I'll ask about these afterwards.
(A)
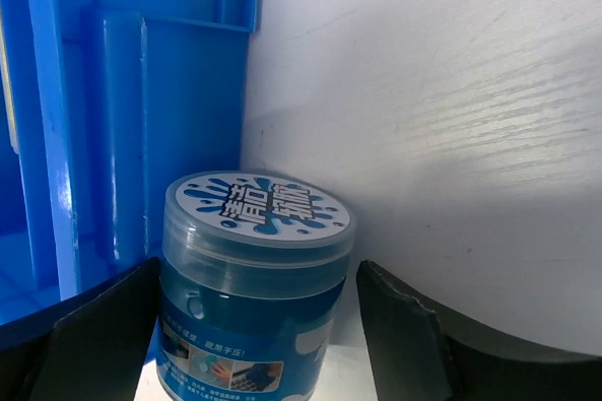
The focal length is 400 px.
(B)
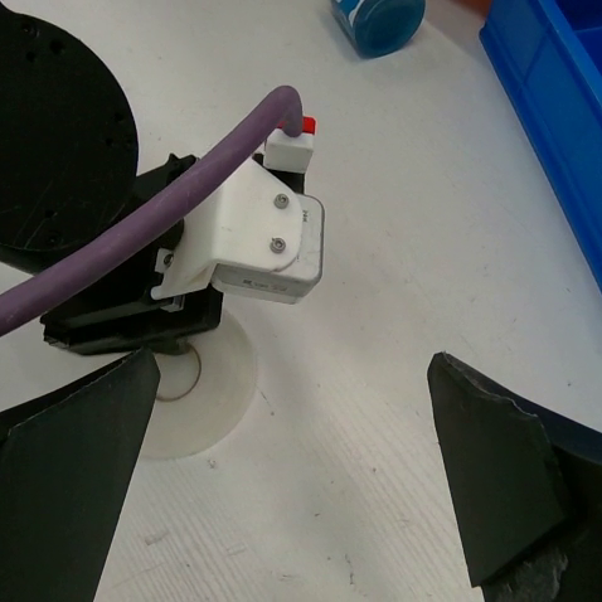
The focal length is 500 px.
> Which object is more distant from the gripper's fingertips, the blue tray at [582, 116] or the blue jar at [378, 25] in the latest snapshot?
blue jar
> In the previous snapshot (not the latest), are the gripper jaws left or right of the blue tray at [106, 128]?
right
